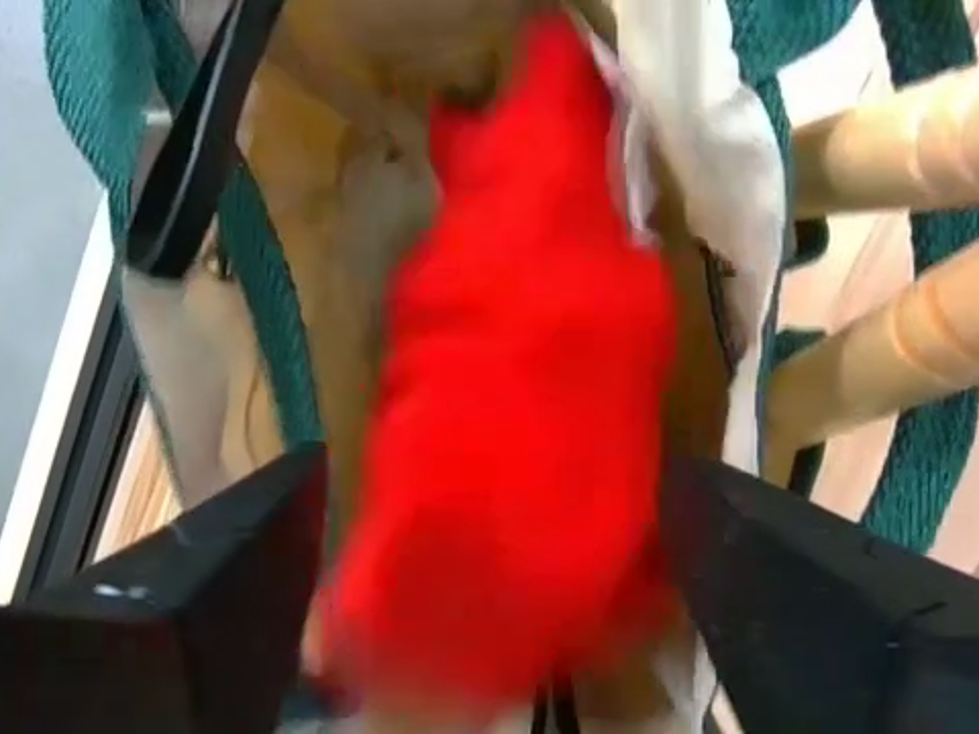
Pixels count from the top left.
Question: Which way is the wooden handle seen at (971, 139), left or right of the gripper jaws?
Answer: right

